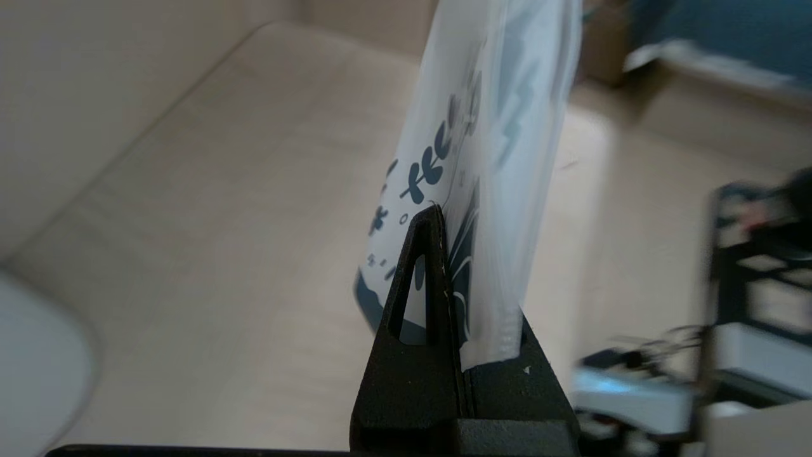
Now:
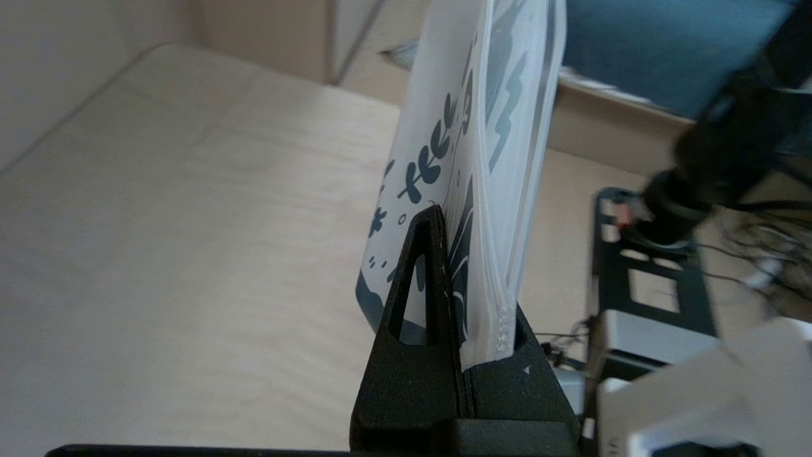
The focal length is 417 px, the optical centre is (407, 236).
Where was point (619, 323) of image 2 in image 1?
[745, 339]
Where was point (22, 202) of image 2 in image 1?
[147, 174]
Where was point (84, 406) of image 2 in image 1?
[192, 368]
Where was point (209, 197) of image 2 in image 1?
[307, 174]
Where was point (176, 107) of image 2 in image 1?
[279, 85]
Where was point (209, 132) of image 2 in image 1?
[309, 110]
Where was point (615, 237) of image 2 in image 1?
[743, 239]
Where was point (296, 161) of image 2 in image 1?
[392, 141]
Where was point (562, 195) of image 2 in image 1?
[668, 187]
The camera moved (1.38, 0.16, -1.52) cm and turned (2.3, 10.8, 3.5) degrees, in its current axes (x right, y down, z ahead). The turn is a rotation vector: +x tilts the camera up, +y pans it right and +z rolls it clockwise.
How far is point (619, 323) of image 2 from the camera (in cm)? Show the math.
Same point in image 1: (745, 339)
Lens distortion: small
Without the rotation = (745, 339) rotated by (-2.3, -10.8, -3.5) degrees = (638, 327)
Shift in x = 638 − 619 = 19 px
Pixels from centre = 638 − 407 = 231 px
Depth = (focal length × move right − pixels from centre × move ahead) ÷ shift = (417 × 1.38 − 231 × (-1.52)) ÷ 19 = (575.46 − (-351.12)) ÷ 19 = 926.58 ÷ 19 = 48.8 cm
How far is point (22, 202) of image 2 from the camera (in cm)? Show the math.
Same point in image 1: (147, 174)
Lens distortion: small
Without the rotation = (147, 174) rotated by (-2.3, -10.8, -3.5) degrees = (20, 204)
Shift in x = 20 − 22 = -2 px, too small to triangulate
Estimated depth ≈ 28.7 cm
